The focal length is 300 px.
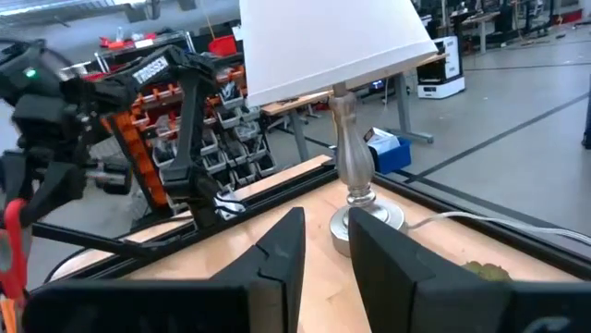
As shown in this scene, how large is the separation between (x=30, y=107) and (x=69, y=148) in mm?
59

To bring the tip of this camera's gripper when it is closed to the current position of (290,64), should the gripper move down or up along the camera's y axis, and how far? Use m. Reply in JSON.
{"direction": "up", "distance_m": 0.147}

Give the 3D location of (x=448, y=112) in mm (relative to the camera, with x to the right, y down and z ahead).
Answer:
(1876, -698, 3690)

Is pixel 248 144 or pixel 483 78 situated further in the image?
pixel 483 78

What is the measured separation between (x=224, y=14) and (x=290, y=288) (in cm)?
531.8

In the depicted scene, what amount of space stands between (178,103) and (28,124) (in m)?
1.942

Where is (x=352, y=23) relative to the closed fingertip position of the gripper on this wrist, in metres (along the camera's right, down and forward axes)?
(0.055, -0.191, 0.246)

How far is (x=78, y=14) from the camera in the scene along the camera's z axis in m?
4.131

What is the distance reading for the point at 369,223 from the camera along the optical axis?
0.089m

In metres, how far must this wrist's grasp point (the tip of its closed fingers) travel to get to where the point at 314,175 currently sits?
0.679

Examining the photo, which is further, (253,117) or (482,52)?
(482,52)

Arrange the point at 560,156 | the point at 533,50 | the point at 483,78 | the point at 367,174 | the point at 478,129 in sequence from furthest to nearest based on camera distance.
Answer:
the point at 533,50 → the point at 483,78 → the point at 478,129 → the point at 560,156 → the point at 367,174

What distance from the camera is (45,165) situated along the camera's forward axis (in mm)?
354

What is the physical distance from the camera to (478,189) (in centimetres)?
206.1

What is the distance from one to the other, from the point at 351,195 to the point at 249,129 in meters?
1.858

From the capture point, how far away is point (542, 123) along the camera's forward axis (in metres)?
2.707

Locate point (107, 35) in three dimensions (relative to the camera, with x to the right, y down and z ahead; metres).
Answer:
(-2.745, -1.925, 4.283)

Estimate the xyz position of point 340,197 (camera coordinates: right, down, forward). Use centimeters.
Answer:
(9.6, 6.4, 66.9)

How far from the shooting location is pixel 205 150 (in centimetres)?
216.3

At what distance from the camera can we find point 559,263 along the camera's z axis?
0.366 m

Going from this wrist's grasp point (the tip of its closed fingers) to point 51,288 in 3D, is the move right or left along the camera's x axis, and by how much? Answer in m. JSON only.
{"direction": "left", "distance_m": 0.040}

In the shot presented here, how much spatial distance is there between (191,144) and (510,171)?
2.344 m

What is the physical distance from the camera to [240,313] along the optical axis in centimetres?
3.6

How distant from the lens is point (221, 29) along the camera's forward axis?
4.693 m

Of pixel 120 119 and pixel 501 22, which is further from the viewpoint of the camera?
pixel 501 22

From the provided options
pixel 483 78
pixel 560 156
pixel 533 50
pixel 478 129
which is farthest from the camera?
pixel 533 50

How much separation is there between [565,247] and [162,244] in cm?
66.7
